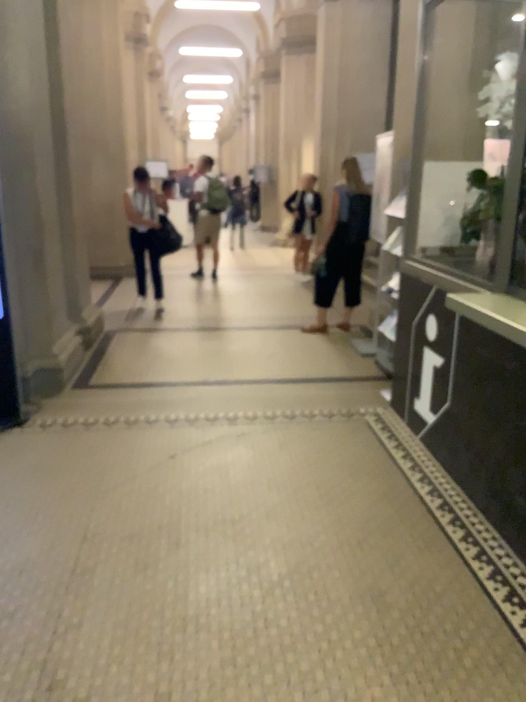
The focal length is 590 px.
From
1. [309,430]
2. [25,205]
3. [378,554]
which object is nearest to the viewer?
[378,554]

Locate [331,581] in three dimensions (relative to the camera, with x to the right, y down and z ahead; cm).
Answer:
(26, 90, 224)

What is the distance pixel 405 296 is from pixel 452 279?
0.76 m

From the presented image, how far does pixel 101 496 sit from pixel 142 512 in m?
0.26

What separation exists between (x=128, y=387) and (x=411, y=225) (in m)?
2.42

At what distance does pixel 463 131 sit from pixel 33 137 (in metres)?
3.03

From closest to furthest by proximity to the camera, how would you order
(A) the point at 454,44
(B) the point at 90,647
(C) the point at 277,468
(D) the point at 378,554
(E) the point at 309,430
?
(B) the point at 90,647, (D) the point at 378,554, (C) the point at 277,468, (E) the point at 309,430, (A) the point at 454,44

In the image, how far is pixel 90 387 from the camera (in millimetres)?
4305

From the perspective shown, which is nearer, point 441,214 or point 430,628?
point 430,628

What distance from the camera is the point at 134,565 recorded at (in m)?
2.32

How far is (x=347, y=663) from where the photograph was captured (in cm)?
186

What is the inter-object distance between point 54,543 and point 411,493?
1.63m

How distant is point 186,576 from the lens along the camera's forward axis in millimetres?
2258

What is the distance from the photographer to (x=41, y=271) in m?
4.12

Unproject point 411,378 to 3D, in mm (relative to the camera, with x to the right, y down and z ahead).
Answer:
(937, 221, 3732)

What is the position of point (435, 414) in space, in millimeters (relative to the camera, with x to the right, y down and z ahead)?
(951, 387, 3250)

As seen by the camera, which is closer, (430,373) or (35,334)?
(430,373)

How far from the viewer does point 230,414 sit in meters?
3.84

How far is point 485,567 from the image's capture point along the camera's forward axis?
2.32 meters

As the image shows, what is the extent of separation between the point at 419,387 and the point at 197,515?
1570mm

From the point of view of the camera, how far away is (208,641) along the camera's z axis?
1.94m

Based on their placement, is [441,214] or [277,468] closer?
[277,468]

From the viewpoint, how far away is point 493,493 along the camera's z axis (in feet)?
8.60
